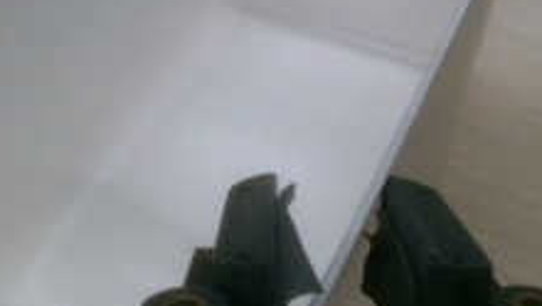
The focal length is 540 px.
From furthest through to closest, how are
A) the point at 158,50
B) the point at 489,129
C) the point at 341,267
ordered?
1. the point at 158,50
2. the point at 489,129
3. the point at 341,267

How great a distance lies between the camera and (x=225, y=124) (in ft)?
0.974

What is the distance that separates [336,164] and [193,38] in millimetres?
121

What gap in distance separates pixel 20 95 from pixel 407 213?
0.215 metres

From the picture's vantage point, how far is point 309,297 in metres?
0.085

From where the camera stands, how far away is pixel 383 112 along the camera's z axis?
28.9 cm

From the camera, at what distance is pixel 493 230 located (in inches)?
9.69

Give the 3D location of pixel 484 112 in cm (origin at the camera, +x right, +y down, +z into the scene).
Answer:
(11.4, -2.2, 28.5)

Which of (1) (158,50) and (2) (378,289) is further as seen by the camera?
(1) (158,50)

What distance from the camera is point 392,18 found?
0.987ft

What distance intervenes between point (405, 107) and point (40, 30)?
0.184 m

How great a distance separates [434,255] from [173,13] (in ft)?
0.879

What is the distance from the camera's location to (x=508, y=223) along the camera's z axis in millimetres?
247

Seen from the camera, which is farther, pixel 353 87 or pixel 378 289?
pixel 353 87

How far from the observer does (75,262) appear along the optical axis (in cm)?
26.0

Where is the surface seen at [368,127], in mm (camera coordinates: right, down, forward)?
(52, -13, 285)

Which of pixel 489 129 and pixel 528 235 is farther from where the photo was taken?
pixel 489 129

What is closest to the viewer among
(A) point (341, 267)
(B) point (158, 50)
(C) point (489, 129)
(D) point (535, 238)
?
(A) point (341, 267)

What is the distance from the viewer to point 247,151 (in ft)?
0.935

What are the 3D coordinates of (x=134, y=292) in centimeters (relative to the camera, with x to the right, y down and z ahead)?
(-6.4, 6.5, 24.7)

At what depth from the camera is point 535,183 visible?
0.257 meters

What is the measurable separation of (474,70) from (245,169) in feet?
0.463

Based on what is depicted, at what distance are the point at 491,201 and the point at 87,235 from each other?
7.84 inches
